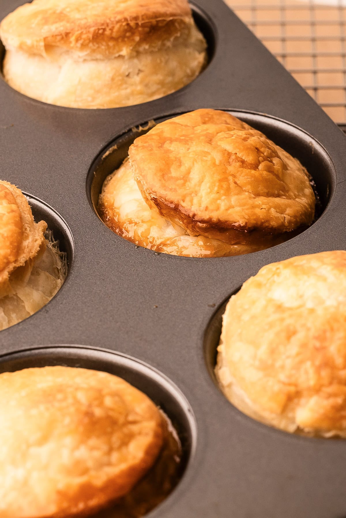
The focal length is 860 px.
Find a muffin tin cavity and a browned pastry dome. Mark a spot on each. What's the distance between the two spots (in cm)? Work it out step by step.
Muffin tin cavity: at (259, 123), depth ~ 28.2 cm
Browned pastry dome: at (207, 188), depth ~ 24.0 cm
Offset across the image ~ 3.1 cm
Depth offset = 28.2 - 24.0 = 4.2 cm
Total distance = sqrt(offset across the image**2 + depth offset**2) = sqrt(3.1**2 + 4.2**2) = 5.2 cm
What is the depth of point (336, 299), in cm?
20.7
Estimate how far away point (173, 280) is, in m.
0.232
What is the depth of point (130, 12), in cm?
27.9
